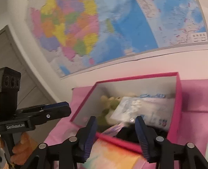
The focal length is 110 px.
[request] Tell me how far it is between point (191, 117) and the swab bag near (143, 110). Answer in mm. Just the number.
[reply] 126
[request] More than 400 mm between the camera and the rainbow-coloured tissue pack near (114, 158)? (Y/N)
[reply] N
[request] please estimate depth for point (164, 32)
Answer in mm. Just the number.
[reply] 192
[request] What distance separates point (164, 32) from the rainbow-coloured tissue pack near (114, 158), in mm? Just the number.
[reply] 291
[request] Determine whether the swab bag near (143, 110) or point (45, 40) is closer to the camera.
[reply] swab bag near (143, 110)
